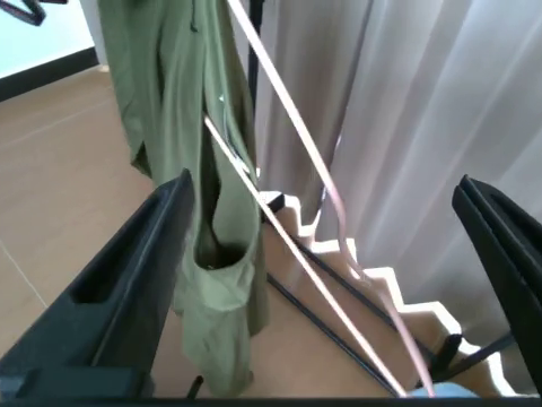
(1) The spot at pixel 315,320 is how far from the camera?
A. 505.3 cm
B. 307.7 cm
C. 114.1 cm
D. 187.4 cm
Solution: C
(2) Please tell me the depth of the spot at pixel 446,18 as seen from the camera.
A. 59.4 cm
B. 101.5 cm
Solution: A
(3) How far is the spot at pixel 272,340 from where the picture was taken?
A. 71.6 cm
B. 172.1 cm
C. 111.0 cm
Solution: C
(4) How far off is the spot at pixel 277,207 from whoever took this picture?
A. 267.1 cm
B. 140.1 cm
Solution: B
